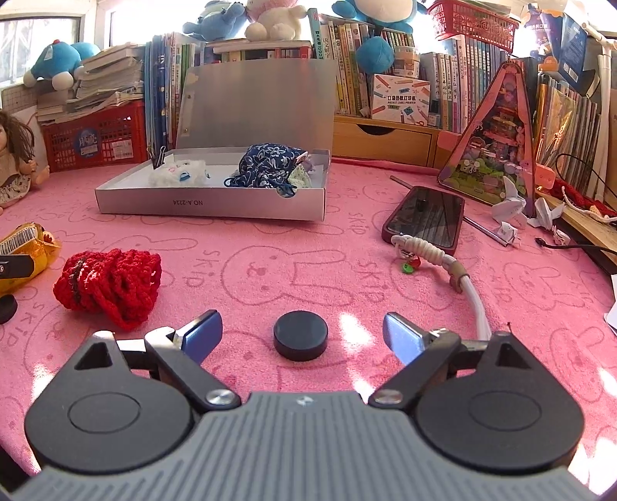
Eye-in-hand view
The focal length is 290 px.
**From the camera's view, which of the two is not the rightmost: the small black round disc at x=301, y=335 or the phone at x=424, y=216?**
the small black round disc

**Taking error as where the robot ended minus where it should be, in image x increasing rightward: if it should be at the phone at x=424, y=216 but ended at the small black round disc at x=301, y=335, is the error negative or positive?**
negative

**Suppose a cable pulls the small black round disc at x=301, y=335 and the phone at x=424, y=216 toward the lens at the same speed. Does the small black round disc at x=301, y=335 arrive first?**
yes

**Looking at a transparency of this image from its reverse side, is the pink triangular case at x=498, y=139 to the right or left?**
left

